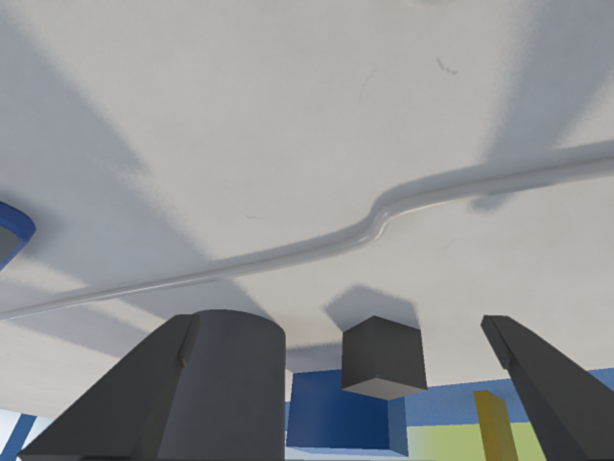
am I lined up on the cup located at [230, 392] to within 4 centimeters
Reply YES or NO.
NO.

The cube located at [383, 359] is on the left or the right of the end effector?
Right.

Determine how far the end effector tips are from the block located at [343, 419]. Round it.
Approx. 15 centimeters.

